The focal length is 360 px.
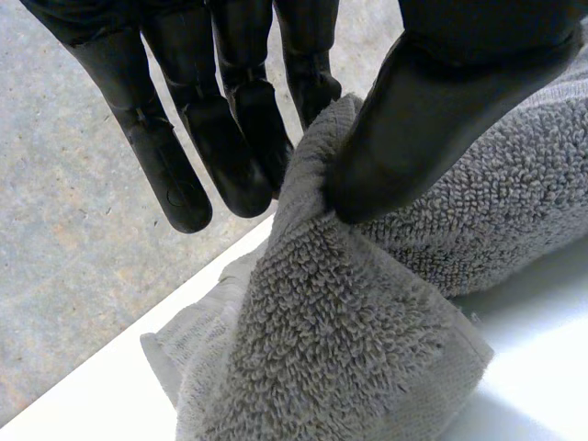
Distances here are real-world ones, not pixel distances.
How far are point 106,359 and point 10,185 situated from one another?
0.852 ft

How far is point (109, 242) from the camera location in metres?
0.511

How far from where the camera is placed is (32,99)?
0.472m

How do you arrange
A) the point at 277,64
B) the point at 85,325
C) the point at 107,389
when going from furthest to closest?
the point at 277,64 > the point at 85,325 > the point at 107,389

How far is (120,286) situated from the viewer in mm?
517

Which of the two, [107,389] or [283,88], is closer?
[107,389]

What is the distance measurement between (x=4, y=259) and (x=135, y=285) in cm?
16.1

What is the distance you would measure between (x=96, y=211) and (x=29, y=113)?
15.0 centimetres

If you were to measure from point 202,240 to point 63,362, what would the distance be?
0.816ft

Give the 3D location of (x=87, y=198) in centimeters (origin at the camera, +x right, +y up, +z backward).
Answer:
(-28.9, 3.4, -49.9)

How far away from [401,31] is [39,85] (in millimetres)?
667

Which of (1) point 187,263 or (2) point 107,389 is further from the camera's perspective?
(1) point 187,263

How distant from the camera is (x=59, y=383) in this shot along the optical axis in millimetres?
481

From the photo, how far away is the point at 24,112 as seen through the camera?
468 mm

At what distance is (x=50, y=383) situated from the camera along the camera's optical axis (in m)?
0.479

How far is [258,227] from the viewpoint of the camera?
23.53 inches

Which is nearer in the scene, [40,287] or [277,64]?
[40,287]

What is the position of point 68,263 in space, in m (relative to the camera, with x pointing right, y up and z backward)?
(-0.309, -0.054, -0.488)

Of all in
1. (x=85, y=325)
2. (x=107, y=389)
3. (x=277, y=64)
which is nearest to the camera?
(x=107, y=389)

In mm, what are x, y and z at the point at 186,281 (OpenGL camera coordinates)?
(-166, -90, -556)

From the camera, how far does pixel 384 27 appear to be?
735mm

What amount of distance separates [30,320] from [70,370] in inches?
3.41

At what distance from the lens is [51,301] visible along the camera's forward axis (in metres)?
0.480
